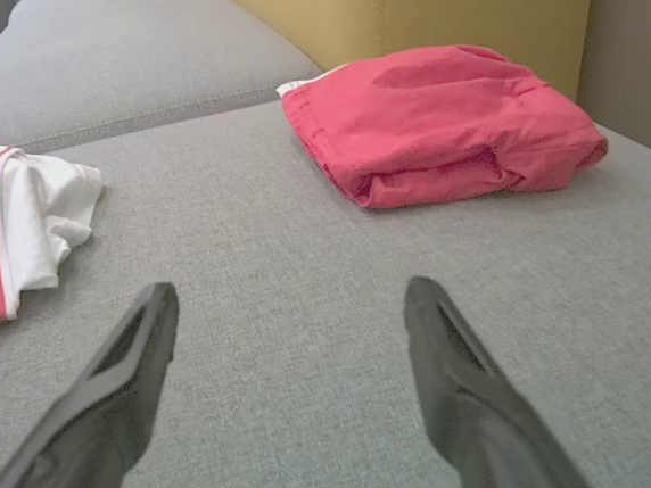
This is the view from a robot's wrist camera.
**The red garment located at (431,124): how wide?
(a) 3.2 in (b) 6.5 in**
b

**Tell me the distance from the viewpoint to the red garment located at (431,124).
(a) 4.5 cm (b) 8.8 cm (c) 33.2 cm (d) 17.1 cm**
c

